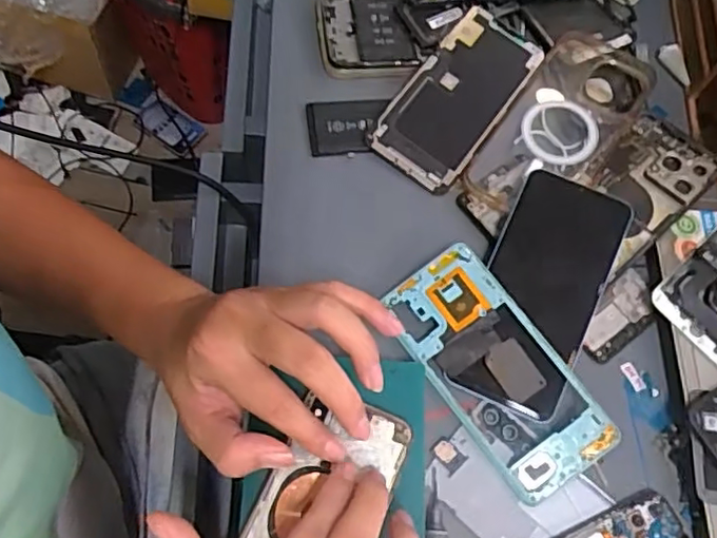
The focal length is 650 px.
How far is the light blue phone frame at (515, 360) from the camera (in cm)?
41.3
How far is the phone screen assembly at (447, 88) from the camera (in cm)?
49.3
